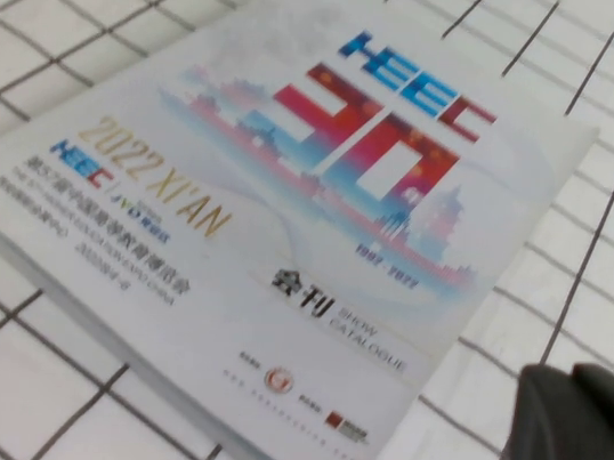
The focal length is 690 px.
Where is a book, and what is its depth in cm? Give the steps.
Pixel: (269, 215)
Edge pixels: (104, 82), (463, 328)
Size in the image = √((463 − 104)² + (328 − 82)²) = 435 px
Physical size ≈ 20.8 cm
Depth = focal length × physical size ÷ size in the image = 690 × 20.8 ÷ 435 = 33.0 cm
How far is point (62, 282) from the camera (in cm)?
27.6
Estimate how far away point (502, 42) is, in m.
0.476
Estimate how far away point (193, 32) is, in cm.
38.6
